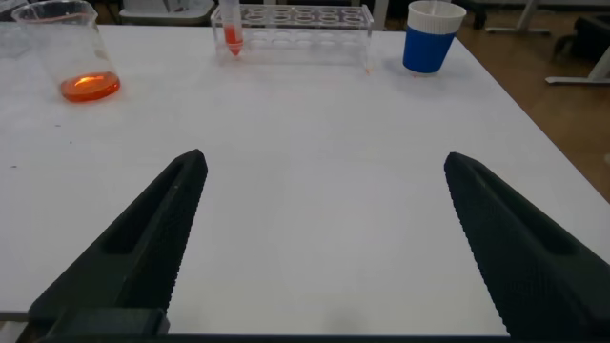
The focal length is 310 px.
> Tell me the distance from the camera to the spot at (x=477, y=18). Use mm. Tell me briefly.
Maybe 2647 millimeters.
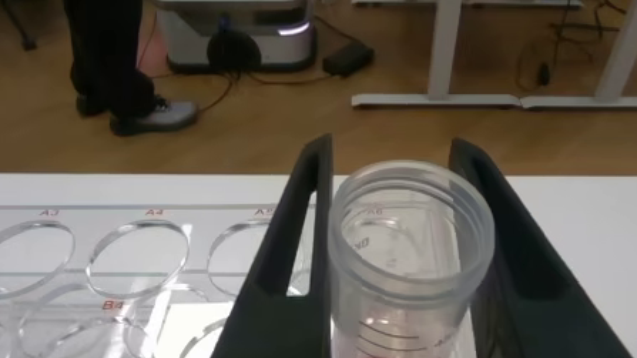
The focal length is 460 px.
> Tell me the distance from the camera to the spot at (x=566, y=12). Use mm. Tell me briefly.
Maybe 2182 millimeters.
